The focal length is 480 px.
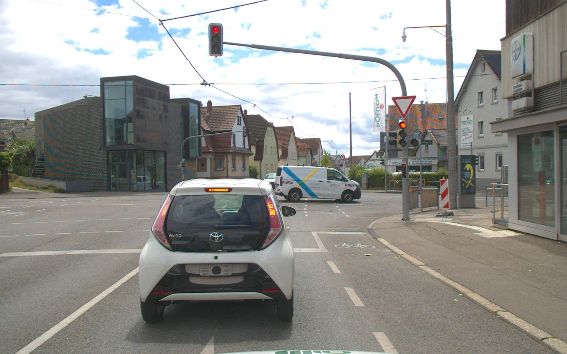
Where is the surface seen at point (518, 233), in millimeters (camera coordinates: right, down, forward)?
(5363, 1316, 11087)

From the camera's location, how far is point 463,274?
24.5 feet

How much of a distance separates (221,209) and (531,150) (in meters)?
7.79

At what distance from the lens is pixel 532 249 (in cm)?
911

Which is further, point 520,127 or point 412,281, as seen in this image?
point 520,127

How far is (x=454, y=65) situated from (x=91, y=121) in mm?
33139

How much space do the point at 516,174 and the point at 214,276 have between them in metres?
9.33

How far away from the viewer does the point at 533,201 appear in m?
11.2

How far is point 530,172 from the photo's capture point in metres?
10.9

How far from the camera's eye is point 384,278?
290 inches

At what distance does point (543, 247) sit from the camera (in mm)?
9096

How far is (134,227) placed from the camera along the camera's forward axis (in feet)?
47.7

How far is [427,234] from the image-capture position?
1177 cm

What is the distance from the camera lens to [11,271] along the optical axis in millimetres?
8012

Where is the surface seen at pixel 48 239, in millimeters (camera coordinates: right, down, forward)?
(-6090, 1579, 12140)

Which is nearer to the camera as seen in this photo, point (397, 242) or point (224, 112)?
point (397, 242)

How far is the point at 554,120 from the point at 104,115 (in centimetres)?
3978

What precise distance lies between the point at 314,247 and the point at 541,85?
582 centimetres

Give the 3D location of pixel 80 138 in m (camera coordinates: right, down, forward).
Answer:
(-19.15, -3.15, 43.92)

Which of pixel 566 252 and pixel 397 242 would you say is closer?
pixel 566 252

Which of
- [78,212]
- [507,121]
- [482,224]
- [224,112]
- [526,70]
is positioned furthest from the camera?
[224,112]

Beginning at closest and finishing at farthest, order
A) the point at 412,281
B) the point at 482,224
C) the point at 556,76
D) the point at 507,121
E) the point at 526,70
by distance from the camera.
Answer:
the point at 412,281
the point at 556,76
the point at 526,70
the point at 507,121
the point at 482,224

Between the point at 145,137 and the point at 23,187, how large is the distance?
14.4 metres
